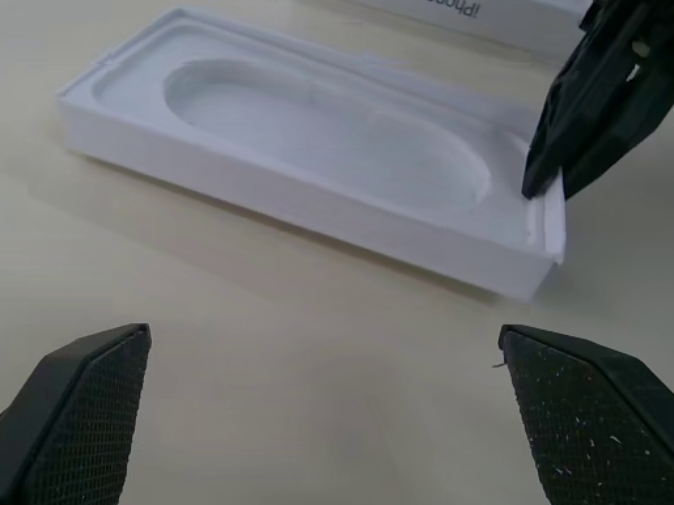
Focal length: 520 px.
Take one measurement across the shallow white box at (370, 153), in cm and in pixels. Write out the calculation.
Real size ≈ 17.9 cm
Edges: (97, 62), (562, 218)
Apparent size = √((562 - 97)² + (218 - 62)²) = 490 px
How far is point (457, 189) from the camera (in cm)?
20.6
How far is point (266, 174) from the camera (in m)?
0.171
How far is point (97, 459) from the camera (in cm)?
7.5
